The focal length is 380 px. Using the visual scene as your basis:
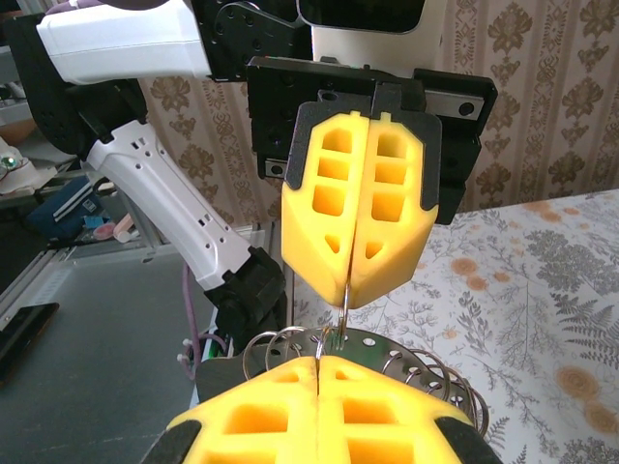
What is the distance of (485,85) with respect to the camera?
15.4 centimetres

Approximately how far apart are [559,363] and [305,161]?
18.02 inches

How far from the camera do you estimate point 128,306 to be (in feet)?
2.115

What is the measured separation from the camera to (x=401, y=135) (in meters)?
0.132

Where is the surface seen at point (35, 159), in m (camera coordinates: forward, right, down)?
(1.182, -0.877, -0.230)

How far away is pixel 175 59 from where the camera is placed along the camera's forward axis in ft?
0.892

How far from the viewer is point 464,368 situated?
1.474ft

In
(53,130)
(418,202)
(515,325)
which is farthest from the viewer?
(515,325)

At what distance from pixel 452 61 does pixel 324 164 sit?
605mm

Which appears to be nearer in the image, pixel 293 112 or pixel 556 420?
pixel 293 112

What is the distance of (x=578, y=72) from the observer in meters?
0.640

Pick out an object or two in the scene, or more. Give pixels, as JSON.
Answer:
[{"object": "keyring", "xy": [344, 300]}]

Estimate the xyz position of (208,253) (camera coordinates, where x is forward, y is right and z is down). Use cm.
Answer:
(41.4, -11.4, 2.4)

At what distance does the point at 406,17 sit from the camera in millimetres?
131

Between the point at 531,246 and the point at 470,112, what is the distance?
20.83 inches

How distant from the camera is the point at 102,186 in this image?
0.826 m

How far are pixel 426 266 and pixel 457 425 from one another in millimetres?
568
